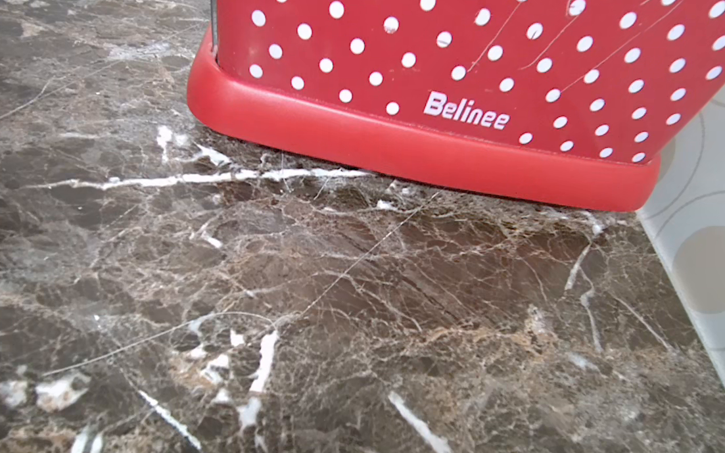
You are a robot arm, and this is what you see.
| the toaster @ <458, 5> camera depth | 0.194 metres. |
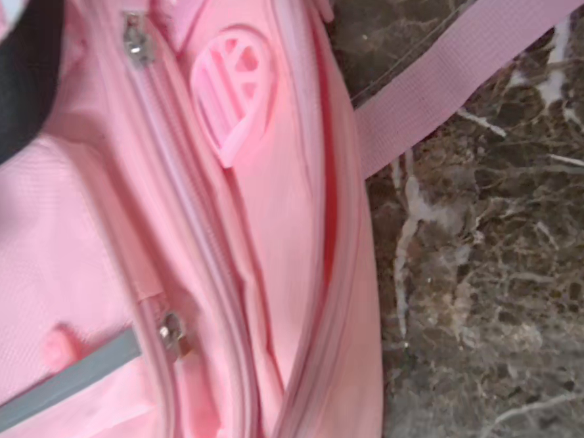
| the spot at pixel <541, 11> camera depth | 0.163 metres. |
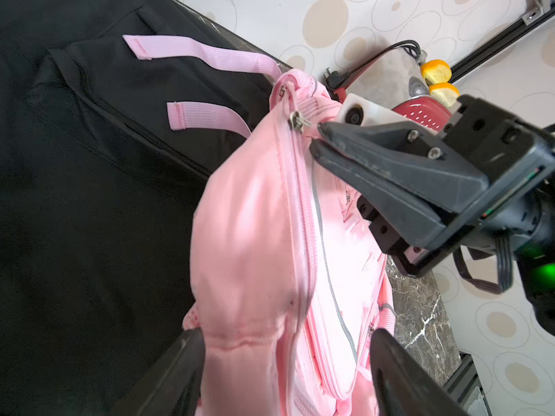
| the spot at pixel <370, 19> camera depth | 0.521 metres. |
